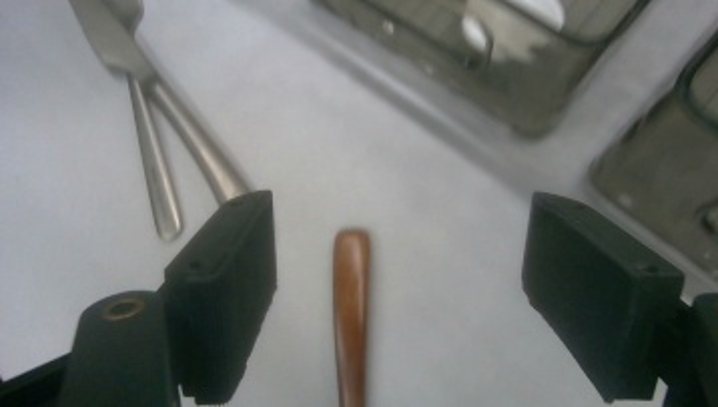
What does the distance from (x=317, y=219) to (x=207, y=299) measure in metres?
0.138

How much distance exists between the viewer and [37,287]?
0.715ft

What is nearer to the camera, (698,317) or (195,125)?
(698,317)

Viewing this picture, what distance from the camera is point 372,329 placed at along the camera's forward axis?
7.45 inches

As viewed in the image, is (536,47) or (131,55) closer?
(536,47)

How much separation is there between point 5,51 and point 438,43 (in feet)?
0.860

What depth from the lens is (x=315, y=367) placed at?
0.189m

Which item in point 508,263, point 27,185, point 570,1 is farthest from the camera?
point 27,185

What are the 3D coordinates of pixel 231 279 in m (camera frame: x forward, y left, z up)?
(0.073, 0.021, -0.013)

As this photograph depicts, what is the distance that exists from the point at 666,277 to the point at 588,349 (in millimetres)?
21

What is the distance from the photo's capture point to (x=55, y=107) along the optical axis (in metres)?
0.245

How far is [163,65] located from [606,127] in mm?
230

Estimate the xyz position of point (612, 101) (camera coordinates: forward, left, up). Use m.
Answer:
(0.197, -0.116, 0.047)

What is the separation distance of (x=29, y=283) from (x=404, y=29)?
22.2cm

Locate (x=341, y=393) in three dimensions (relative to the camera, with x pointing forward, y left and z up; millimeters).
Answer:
(184, 7, -80)

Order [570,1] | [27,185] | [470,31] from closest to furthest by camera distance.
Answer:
[470,31] < [570,1] < [27,185]

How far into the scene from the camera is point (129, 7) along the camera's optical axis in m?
0.252

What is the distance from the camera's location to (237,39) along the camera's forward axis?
0.237m

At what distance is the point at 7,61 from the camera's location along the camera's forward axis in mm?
258

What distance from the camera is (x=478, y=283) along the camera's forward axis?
18.7cm

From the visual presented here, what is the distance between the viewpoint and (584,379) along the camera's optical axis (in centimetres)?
17.3

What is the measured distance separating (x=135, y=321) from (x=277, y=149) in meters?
0.160

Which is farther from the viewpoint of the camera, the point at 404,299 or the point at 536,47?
the point at 404,299
